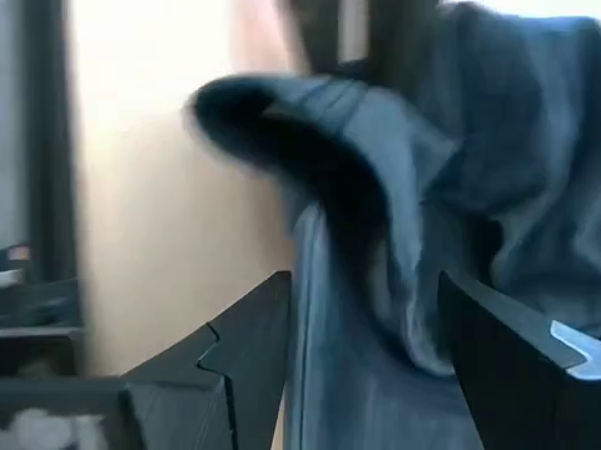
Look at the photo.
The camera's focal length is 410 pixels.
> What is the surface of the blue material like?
Folded and wrinkled
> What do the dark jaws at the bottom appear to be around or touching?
Blue fabric
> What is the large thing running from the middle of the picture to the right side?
It looks like a piece of crumpled blue fabric.
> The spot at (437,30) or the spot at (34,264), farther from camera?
The spot at (34,264)
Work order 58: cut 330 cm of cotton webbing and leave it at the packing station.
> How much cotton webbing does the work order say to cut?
The work order says to cut 330 cm of cotton webbing.
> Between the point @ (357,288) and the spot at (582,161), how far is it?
Approximately 90 millimetres
